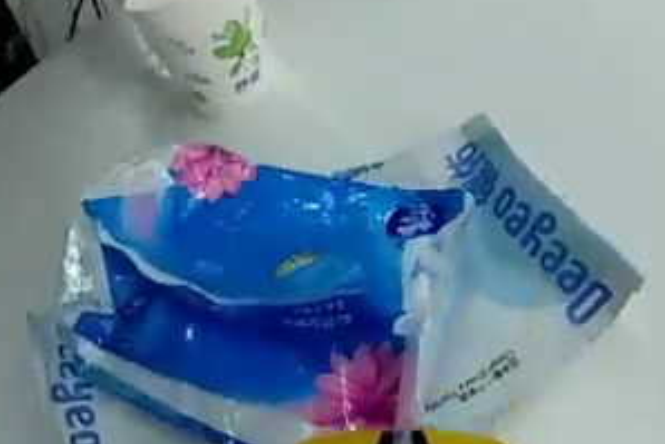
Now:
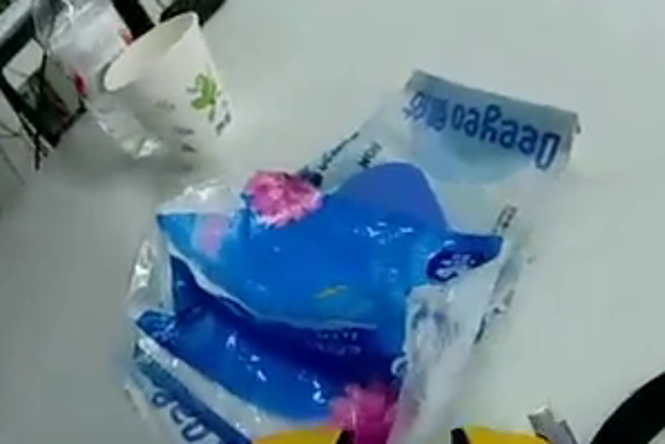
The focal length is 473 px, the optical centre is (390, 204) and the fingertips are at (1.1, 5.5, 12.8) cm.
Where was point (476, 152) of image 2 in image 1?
[510, 258]
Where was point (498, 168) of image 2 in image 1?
[527, 291]
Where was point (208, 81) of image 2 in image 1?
[242, 29]
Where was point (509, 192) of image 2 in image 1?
[523, 332]
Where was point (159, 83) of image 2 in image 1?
[181, 21]
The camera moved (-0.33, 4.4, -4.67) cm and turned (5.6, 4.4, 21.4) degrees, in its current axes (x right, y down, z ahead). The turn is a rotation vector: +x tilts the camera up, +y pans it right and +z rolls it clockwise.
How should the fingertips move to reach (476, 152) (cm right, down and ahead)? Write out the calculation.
In image 1: (510, 258)
Lens distortion: small
Without the rotation = (510, 258) rotated by (-5.6, -4.4, -21.4) degrees = (494, 262)
Shift in y = 262 − 152 = 110 px
Pixels from centre = 262 − 204 = 58 px
Depth = (focal length × move down − pixels from centre × move ahead) / shift = (473 × 4.4 − 58 × (-4.67)) / 110 = (2081.2 − (-270.86)) / 110 = 2352.06 / 110 = 21.4 cm
Right of the camera = (x − centre x) × depth / focal length = (476 − 390) × 21.4 / 473 = 3.9 cm
Down from the camera = (y − centre y) × depth / focal length = (152 − 204) × 21.4 / 473 = -2.4 cm
From the fingertips = (right, down, depth) − fingertips = (3.9, -2.4, 21.4) − (1.1, 5.5, 12.8) = (2.8, -7.9, 8.6) cm
Between the fingers? no
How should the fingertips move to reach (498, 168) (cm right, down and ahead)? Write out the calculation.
In image 1: (527, 291)
Lens distortion: small
Without the rotation = (527, 291) rotated by (-5.6, -4.4, -21.4) degrees = (522, 287)
Shift in y = 287 − 168 = 119 px
Pixels from centre = 287 − 204 = 83 px
Depth = (focal length × move down − pixels from centre × move ahead) / shift = (473 × 4.4 − 83 × (-4.67)) / 119 = (2081.2 − (-387.61)) / 119 = 2468.81 / 119 = 20.7 cm
Right of the camera ≈ 4.9 cm
Down from the camera ≈ -1.6 cm
From the fingertips = (right, down, depth) − fingertips = (4.9, -1.6, 20.7) − (1.1, 5.5, 12.8) = (3.8, -7.1, 7.9) cm
Between the fingers? no
